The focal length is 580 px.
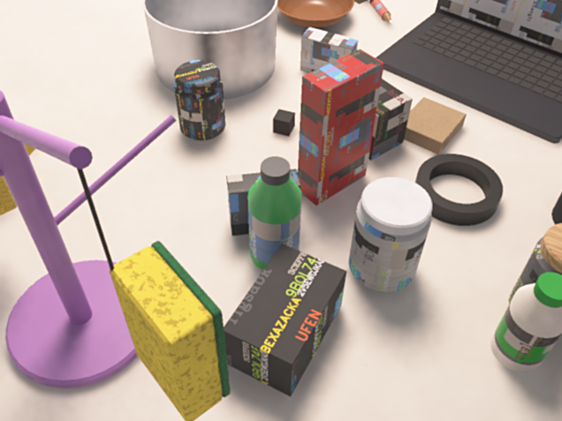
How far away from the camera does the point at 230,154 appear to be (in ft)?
2.63

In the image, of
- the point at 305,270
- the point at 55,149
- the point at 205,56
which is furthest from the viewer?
the point at 205,56

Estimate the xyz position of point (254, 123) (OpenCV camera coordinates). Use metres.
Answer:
(-0.039, -0.128, 0.848)

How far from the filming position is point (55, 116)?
85.3cm

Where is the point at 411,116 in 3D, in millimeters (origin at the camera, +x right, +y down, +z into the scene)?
(186, -133, 827)

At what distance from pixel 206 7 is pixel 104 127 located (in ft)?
0.96

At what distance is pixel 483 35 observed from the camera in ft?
3.28

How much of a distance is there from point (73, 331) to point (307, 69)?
550 millimetres

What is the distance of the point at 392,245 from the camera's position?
0.58 m

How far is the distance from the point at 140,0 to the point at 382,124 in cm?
59.0

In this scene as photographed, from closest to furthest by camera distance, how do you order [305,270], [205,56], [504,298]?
[305,270] < [504,298] < [205,56]

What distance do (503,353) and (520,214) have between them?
0.22 metres

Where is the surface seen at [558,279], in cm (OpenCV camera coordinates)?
(25.0, 6.2, 52.4)

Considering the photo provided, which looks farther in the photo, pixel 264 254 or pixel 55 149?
pixel 264 254

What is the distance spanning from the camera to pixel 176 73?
765mm

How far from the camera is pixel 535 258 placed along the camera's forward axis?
568mm

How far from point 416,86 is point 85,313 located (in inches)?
23.88

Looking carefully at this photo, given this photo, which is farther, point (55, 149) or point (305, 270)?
point (305, 270)

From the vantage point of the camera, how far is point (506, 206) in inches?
29.19

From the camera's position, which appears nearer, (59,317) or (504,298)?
(59,317)

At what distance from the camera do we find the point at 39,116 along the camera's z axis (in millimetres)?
851

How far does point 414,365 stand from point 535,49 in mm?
644

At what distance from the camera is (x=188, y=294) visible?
0.33 meters
